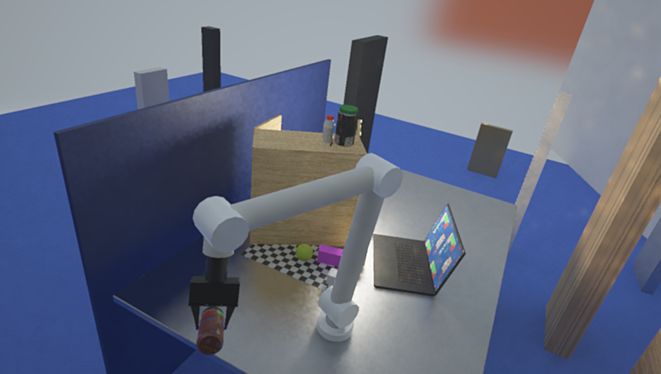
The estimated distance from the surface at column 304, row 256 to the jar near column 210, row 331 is seventy-one centimetres.
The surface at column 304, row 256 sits one hundred sixty-three centimetres from the camera.
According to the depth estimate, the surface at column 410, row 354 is one hundred thirty-two centimetres from the camera.
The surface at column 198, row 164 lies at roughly one hundred seventy-two centimetres from the camera.
